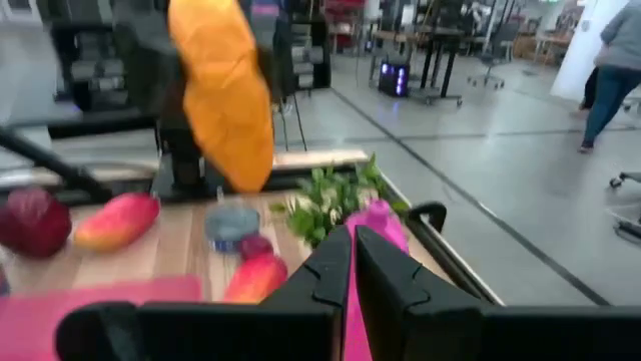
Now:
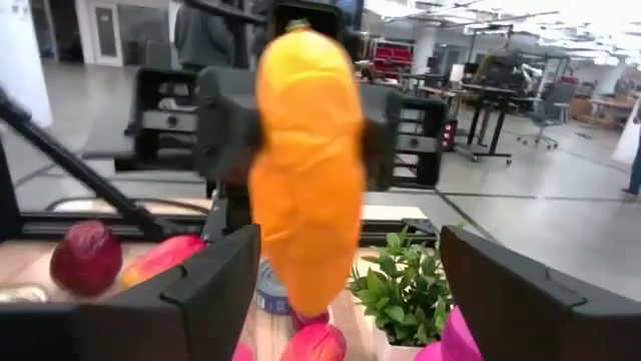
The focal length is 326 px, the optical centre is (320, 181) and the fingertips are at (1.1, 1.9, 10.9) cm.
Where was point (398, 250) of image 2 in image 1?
[323, 181]
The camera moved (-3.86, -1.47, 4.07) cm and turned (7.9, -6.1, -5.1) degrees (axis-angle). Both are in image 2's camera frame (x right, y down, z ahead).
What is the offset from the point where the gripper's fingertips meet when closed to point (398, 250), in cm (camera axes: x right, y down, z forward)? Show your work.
Match in image 1: (323, 181)
Lens distortion: small
Without the rotation = (323, 181) rotated by (-7.9, 6.1, 5.1) degrees = (356, 228)
Shift in x = 356 - 398 = -42 px
Pixels from centre = 356 - 320 = 36 px
Depth = (focal length · move right - pixels from centre · move ahead) / shift = (326 · (-3.86) - 36 · 4.07) / (-42) = (-1258.36 - 146.52) / (-42) = -1404.88 / (-42) = 33.4 cm
Right of the camera = (x - centre x) · depth / focal length = (398 - 320) · 33.4 / 326 = 8.0 cm
Down from the camera = (y - centre y) · depth / focal length = (250 - 181) · 33.4 / 326 = 7.1 cm
Offset = (right, down, depth) - fingertips = (8.0, 7.1, 33.4) - (1.1, 1.9, 10.9) = (6.9, 5.2, 22.5) cm
Between the fingers? no
